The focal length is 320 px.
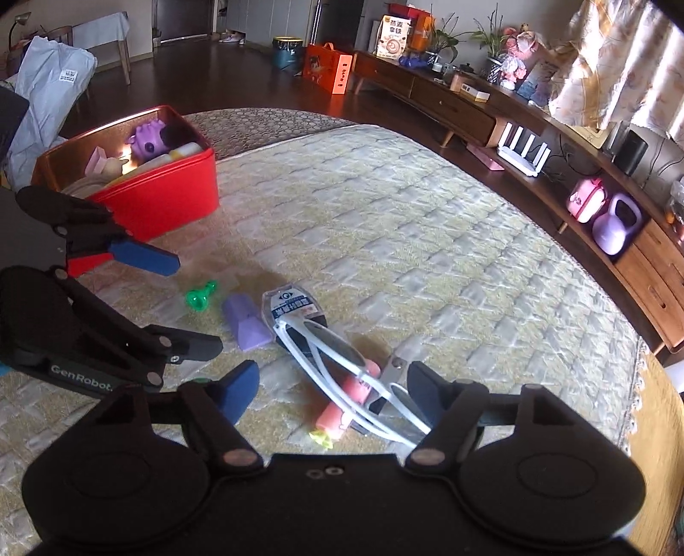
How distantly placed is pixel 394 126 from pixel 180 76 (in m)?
1.954

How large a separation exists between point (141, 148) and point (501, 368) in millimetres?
412

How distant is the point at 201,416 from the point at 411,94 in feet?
6.360

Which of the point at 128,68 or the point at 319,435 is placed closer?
the point at 319,435

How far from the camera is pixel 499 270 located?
288 mm

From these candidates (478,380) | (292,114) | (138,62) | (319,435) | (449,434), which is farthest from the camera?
(138,62)

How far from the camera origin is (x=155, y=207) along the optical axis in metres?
0.226

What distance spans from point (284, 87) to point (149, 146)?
6.878 feet

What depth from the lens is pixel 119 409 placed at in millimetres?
69

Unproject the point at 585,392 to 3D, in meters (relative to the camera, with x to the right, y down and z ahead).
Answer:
(0.229, 0.092, 0.214)

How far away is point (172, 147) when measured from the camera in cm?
30.3

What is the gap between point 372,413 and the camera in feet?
0.552

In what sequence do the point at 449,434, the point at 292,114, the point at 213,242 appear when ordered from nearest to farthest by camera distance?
the point at 449,434
the point at 213,242
the point at 292,114

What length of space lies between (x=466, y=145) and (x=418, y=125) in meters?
0.317

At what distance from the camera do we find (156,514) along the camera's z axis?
0.036 meters

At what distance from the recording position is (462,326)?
9.39 inches

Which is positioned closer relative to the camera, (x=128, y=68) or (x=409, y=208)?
(x=409, y=208)

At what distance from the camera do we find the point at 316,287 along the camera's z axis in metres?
0.240

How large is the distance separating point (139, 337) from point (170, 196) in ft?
0.497

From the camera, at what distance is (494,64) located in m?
1.167

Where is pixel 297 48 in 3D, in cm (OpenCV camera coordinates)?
(-32.0, -203.0, 207.3)

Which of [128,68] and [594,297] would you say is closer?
[594,297]

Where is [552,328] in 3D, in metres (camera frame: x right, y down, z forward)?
(0.209, 0.035, 0.254)
